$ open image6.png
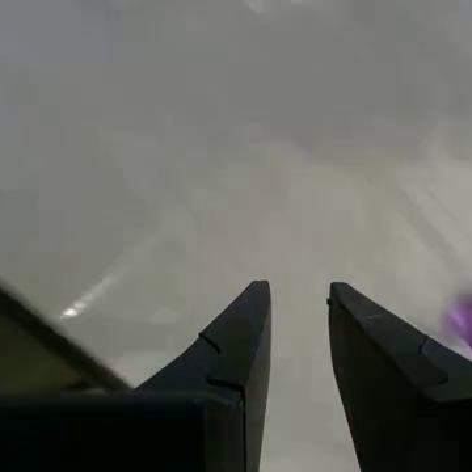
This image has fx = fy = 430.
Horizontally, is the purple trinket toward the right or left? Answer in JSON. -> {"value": "right"}
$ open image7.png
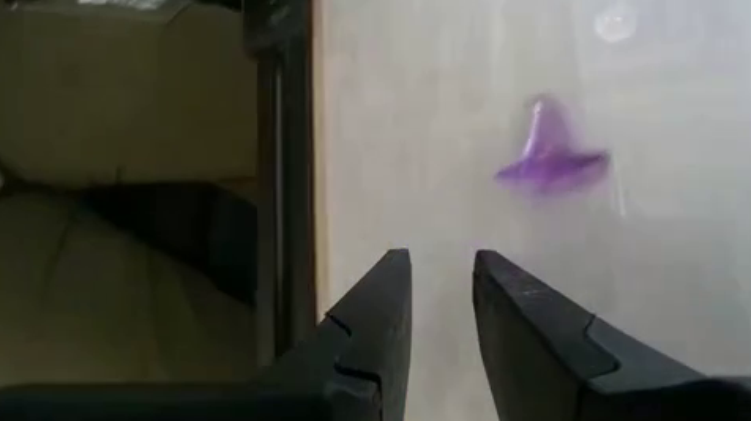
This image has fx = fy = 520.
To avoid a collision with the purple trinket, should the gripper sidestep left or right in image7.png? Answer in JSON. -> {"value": "left"}
